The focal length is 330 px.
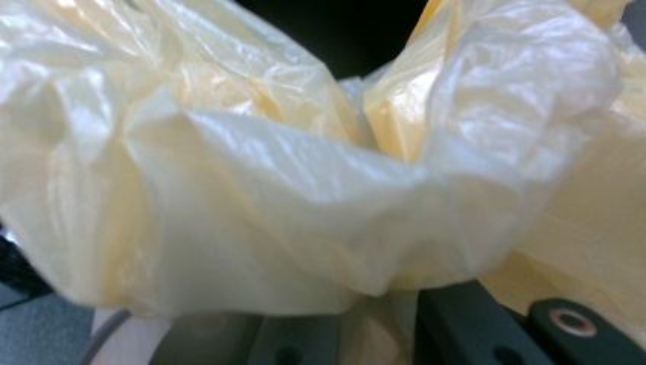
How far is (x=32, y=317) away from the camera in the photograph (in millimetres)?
1255

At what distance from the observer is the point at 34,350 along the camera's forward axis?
1157 millimetres

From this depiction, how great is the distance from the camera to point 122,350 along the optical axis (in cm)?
38.6
